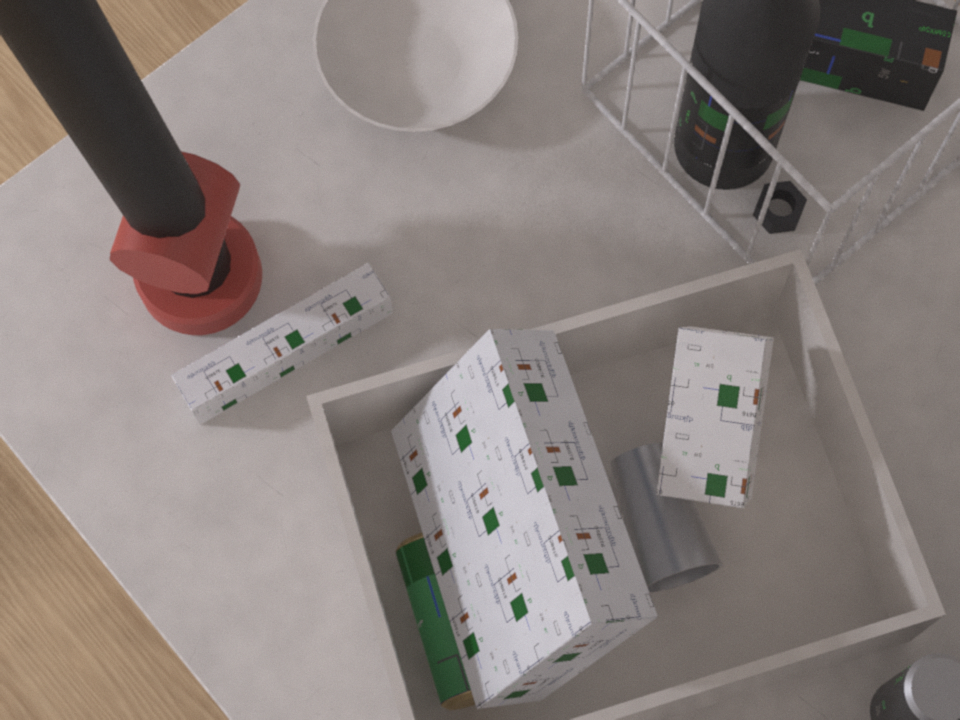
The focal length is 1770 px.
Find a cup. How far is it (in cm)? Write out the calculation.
Location: (661, 524)
Edges: (638, 447), (687, 583)
Size in pixels = sqrt((687 - 638)^2 + (583 - 447)^2) = 145 px
Physical size: about 11.9 cm
Distance from the camera = focal length * physical size / size in pixels = 1770 * 11.9 / 145 = 145.3 cm
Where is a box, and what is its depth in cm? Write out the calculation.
Location: (714, 416)
Edges: (703, 501), (726, 331)
Size in pixels = sqrt((726 - 703)^2 + (501 - 331)^2) = 172 px
Physical size: about 12.6 cm
Distance from the camera = focal length * physical size / size in pixels = 1770 * 12.6 / 172 = 129.7 cm
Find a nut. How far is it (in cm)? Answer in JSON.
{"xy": [788, 196], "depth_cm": 150.7}
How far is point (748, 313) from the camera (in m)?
1.46
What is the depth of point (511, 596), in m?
1.27
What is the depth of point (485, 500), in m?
1.30
